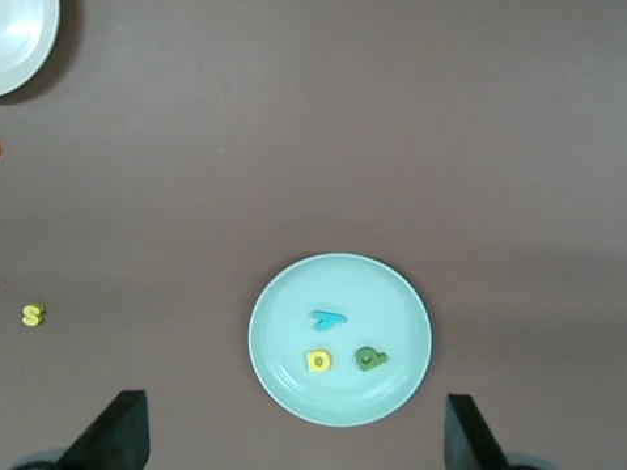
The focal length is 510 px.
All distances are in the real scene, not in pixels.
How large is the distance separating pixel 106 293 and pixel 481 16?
51.0 cm

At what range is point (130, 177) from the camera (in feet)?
1.86

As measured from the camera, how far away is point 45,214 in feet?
1.92

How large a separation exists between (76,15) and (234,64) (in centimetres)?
17.8

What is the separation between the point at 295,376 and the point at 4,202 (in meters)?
0.39

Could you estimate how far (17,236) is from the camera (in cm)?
59.2

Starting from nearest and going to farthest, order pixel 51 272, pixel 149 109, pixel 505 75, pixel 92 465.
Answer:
pixel 92 465 < pixel 505 75 < pixel 149 109 < pixel 51 272

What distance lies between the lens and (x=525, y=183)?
525 millimetres

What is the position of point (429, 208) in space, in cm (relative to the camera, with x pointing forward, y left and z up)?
(54.0, -12.6, 2.8)

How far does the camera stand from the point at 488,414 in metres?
0.58

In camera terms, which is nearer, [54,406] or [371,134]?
[371,134]

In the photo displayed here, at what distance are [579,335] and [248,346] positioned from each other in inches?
14.62

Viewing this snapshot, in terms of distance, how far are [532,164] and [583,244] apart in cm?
10.4

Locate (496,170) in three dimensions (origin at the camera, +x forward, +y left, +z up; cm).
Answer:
(52.6, -19.4, 6.8)

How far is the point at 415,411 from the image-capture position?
1.917 ft

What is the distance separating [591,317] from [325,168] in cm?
33.4

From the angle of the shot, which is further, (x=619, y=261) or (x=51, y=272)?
(x=51, y=272)

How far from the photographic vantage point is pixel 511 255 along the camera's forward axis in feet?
1.77

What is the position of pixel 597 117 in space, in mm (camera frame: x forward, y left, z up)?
(505, -294, 122)

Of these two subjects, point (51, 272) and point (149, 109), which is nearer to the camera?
point (149, 109)

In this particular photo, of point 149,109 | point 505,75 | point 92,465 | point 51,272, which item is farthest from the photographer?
point 51,272

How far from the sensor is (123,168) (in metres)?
0.56

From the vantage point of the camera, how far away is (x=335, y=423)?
0.58m
